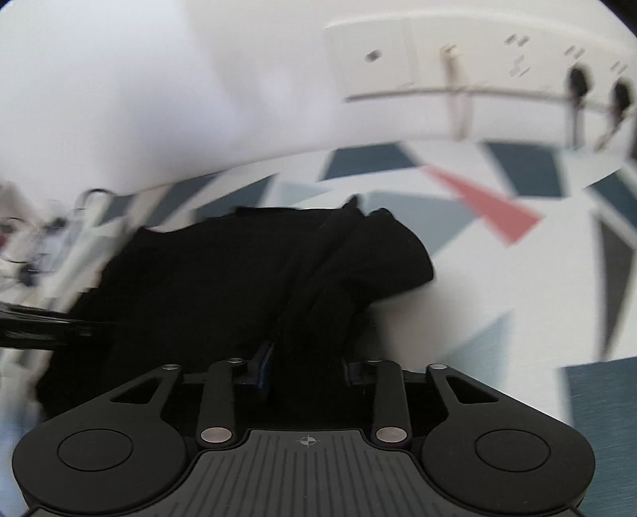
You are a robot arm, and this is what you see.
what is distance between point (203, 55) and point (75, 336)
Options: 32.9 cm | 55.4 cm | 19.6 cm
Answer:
32.9 cm
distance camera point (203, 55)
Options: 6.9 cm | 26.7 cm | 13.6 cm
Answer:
26.7 cm
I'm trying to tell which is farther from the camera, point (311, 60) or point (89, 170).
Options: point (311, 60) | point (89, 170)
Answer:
point (89, 170)
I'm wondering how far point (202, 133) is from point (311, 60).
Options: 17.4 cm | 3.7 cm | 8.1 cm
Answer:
17.4 cm
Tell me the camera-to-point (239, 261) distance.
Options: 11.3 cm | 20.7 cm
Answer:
20.7 cm
